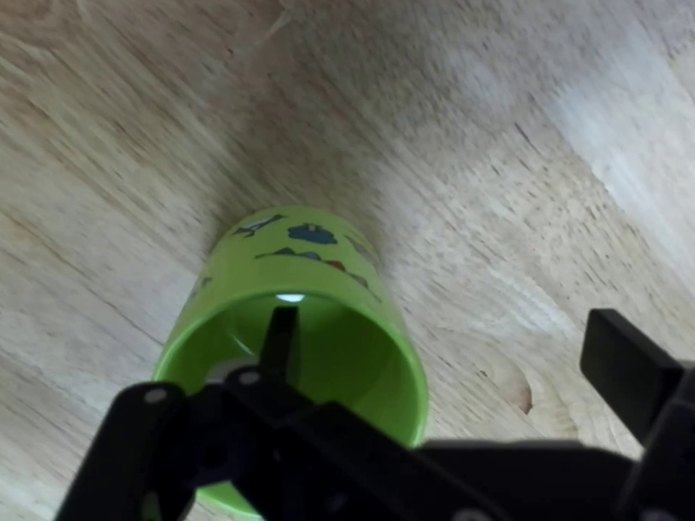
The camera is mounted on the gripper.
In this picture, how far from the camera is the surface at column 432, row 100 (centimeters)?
22.5
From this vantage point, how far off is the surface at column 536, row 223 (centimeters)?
24.8
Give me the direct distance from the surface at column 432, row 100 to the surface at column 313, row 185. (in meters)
0.062
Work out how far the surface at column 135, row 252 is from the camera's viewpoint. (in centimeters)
23.8
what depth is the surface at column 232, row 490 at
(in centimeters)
16.7
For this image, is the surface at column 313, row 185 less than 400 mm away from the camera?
Yes.
